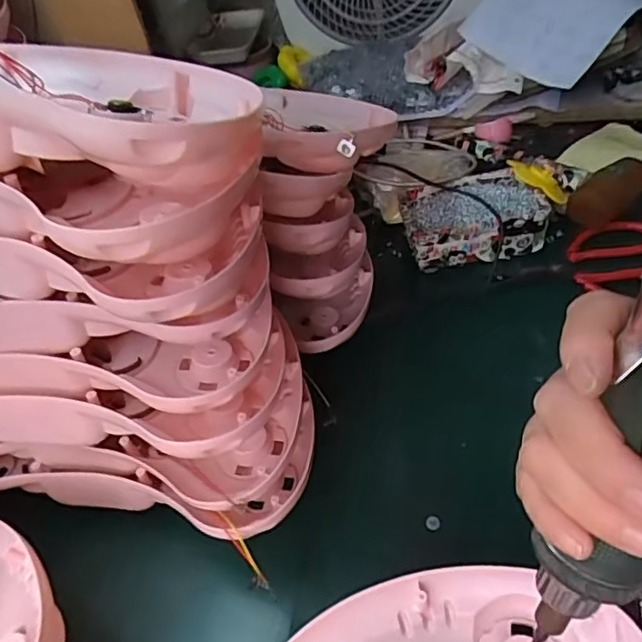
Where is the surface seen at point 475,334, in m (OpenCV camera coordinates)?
(0.150, 0.013, 0.569)

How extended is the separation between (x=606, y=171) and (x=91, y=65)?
0.524 meters

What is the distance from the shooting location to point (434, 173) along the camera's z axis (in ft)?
2.253

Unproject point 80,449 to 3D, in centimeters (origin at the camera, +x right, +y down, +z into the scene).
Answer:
(-17.4, 9.3, 42.4)

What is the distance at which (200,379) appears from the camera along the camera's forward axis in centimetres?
40.2

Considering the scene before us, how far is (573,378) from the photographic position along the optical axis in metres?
0.188

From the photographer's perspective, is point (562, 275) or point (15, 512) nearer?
point (15, 512)

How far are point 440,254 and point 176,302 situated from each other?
1.295ft

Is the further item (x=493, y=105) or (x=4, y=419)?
(x=493, y=105)

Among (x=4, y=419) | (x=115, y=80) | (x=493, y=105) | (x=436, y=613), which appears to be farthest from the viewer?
(x=493, y=105)

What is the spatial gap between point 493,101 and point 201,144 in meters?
0.628

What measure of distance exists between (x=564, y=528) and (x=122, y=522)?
393 mm

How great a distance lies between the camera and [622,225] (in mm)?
641

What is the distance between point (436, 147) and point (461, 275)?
0.218 metres

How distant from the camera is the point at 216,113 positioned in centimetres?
39.9

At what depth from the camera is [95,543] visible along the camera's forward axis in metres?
0.485

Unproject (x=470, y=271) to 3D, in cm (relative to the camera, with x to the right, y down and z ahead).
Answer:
(16.3, -5.4, 63.8)

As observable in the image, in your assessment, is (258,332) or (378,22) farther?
(378,22)

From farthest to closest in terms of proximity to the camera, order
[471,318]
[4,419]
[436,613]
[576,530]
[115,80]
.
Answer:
1. [471,318]
2. [115,80]
3. [4,419]
4. [436,613]
5. [576,530]

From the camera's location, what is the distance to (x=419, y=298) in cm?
62.2

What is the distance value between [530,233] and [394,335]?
19.1 centimetres

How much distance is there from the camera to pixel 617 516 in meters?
0.194

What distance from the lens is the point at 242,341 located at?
1.412 feet
